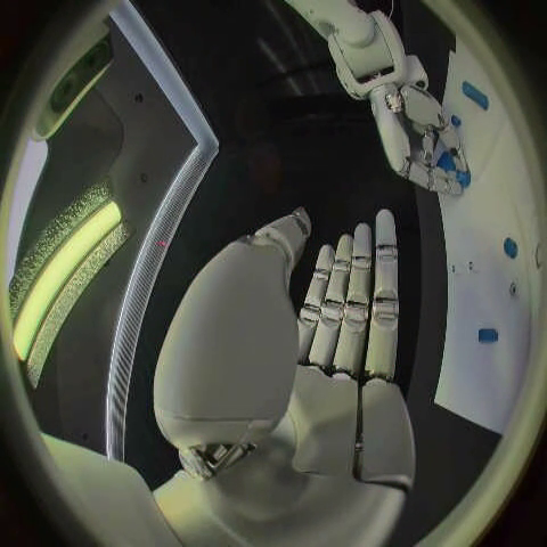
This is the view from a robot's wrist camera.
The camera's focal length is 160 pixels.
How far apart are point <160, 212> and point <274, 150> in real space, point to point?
1081mm

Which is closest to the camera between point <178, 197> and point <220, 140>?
Point <178, 197> is nearer.

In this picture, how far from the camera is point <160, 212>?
About 1131mm from the camera.

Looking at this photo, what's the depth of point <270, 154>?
Around 1054mm.

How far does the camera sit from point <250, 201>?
Around 971mm.

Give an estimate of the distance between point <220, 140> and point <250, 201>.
Best guess: 1054mm.

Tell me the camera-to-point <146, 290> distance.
1127mm from the camera.

